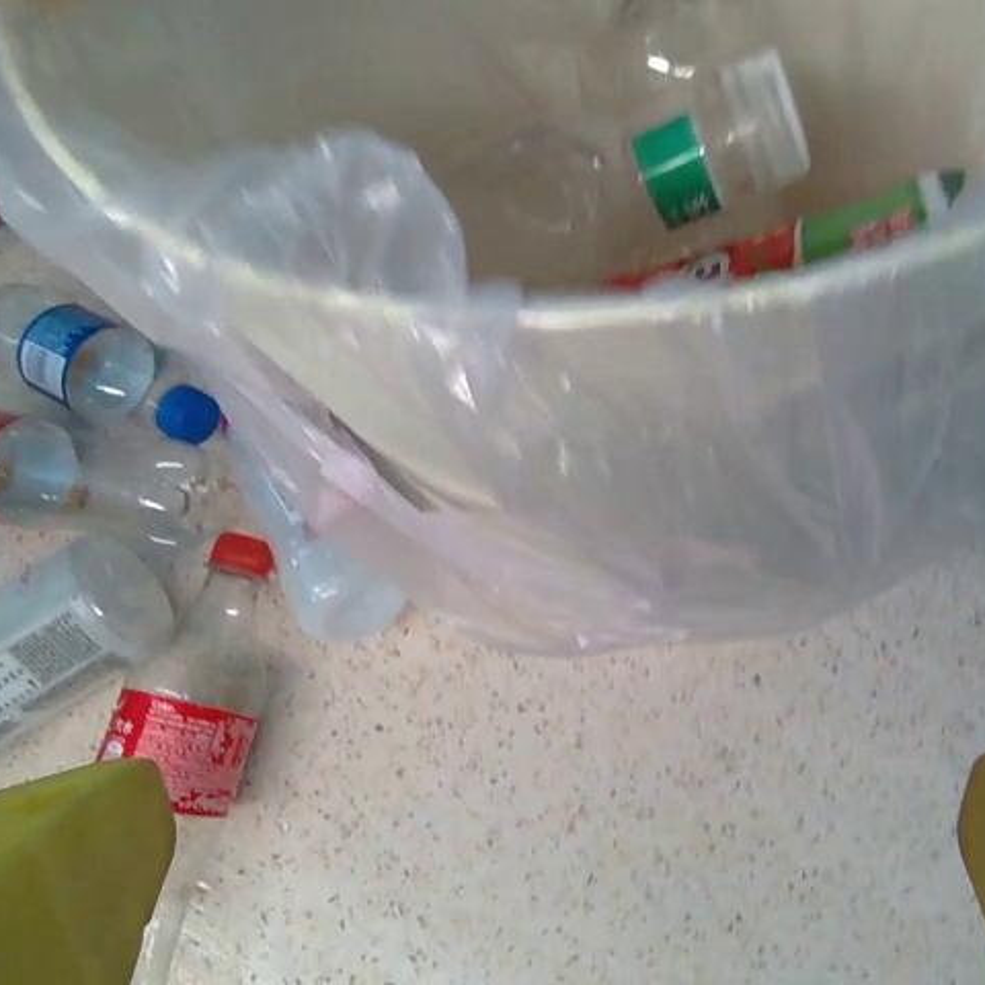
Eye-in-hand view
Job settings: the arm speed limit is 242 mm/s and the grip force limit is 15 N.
So how far away from us is the object seen at <692, 165> in this picture? Give it in centimeters. Roughly is fine. Digits only. Answer: 25
Hey, how wide's the object seen at <692, 165>? Give it in centimeters. Roughly is fine. Digits only. Answer: 2
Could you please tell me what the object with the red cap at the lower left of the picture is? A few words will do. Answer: A clear plastic bottle
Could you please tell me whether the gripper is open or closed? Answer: The gripper is open.
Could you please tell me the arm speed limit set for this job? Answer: The arm speed limit is 242 mm/s.
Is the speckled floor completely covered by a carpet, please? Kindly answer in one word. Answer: No
